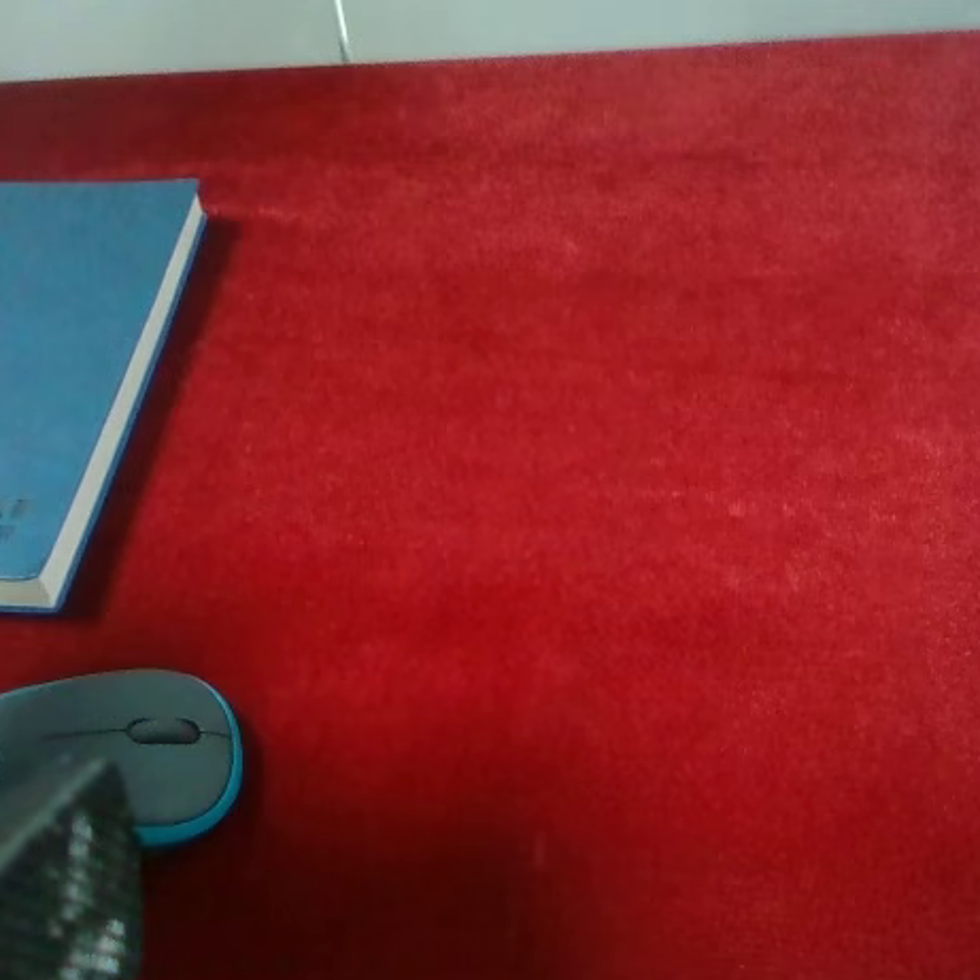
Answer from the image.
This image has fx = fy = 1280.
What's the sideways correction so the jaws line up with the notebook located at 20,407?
20.4 centimetres left.
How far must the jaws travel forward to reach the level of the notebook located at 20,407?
34.6 centimetres.
